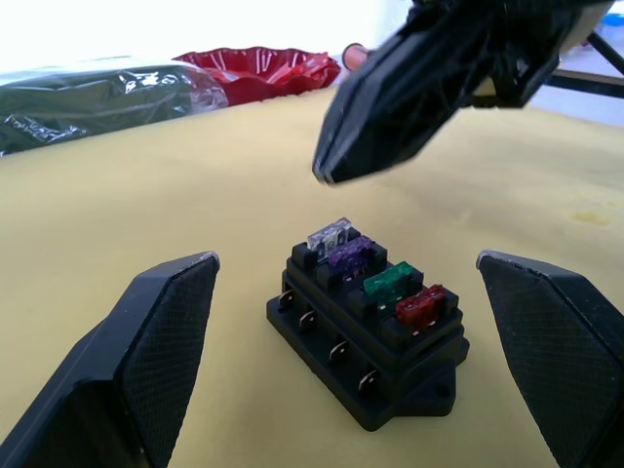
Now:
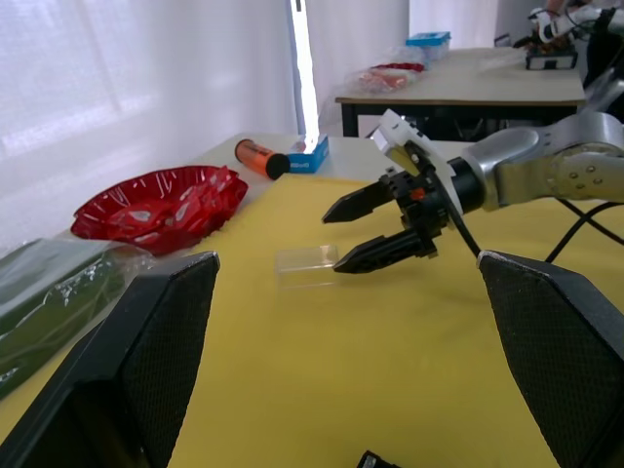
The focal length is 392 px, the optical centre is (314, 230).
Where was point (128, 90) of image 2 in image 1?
out of view
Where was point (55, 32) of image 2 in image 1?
out of view
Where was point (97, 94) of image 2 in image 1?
out of view
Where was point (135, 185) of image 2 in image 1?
[235, 53]
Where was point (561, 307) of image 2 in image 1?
on the gripper
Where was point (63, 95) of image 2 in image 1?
out of view
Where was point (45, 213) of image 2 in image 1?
hidden
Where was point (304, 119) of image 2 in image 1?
hidden
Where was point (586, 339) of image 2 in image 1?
on the gripper
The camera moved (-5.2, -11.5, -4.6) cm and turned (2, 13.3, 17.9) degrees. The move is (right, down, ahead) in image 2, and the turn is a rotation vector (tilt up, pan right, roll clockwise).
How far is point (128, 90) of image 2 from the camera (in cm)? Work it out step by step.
Match in image 1: out of view, so can't triangulate
Depth by eye ≈ 77.6 cm
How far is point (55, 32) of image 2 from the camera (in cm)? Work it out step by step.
Match in image 1: out of view, so can't triangulate
Depth by eye ≈ 64.3 cm
